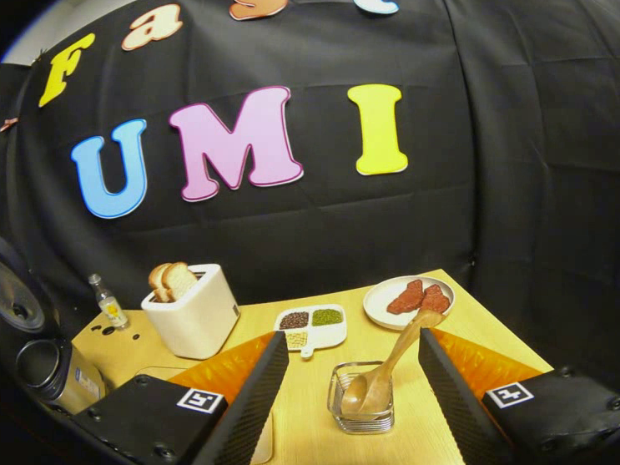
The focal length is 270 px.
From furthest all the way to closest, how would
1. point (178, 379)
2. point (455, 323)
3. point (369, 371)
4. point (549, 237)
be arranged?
point (549, 237)
point (455, 323)
point (369, 371)
point (178, 379)

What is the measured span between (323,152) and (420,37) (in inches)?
24.95

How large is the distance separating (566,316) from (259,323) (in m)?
0.963

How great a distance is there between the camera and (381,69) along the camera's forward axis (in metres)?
0.675

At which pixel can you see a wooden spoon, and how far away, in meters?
(390,359), 0.257 meters

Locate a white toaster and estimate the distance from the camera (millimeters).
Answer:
[191,309], 471 millimeters

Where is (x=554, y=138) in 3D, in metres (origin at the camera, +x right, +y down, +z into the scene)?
(0.731, -0.315, 0.504)

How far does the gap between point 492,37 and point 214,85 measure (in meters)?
1.007

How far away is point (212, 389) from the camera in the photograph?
8.3 cm

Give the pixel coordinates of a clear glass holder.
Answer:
[380, 424]

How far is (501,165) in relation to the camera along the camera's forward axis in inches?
28.18

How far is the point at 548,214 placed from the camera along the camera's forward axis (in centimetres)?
58.8

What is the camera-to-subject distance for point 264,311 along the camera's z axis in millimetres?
665

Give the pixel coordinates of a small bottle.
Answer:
(108, 302)

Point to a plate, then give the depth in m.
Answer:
[381,307], 0.569 m

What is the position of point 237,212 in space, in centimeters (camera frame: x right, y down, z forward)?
(-20.5, -6.1, 73.2)

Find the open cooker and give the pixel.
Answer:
[35, 342]

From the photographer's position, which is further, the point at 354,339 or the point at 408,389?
the point at 354,339

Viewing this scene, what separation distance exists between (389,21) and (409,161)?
2.004 feet

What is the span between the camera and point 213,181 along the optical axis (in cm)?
70.0

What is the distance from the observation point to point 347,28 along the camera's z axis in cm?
62.2

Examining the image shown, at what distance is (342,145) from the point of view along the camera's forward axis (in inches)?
28.45
